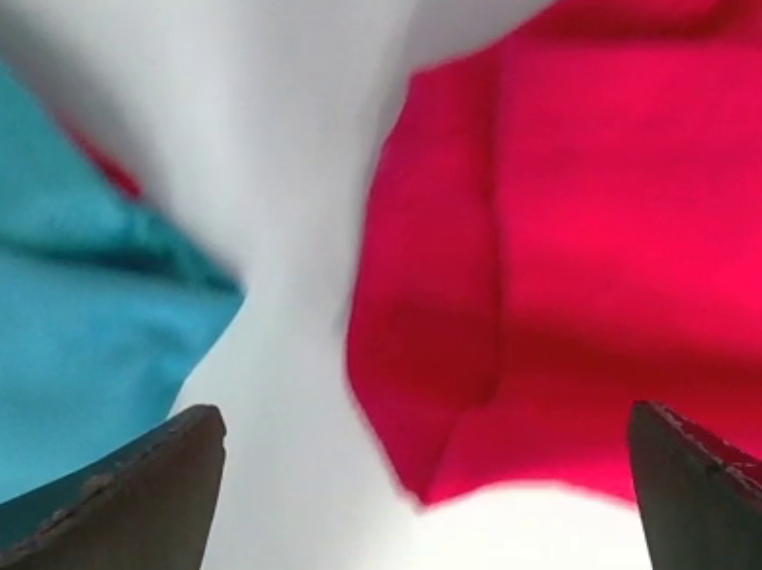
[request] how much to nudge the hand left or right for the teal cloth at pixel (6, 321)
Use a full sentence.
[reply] Centering the tool tip on the teal cloth at pixel (6, 321) calls for a sideways translation of 4.3 in left.
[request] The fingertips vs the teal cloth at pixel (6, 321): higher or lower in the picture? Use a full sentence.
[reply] The fingertips are lower in the picture.
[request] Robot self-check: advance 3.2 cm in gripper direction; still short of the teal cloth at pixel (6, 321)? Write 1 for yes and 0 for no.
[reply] 1
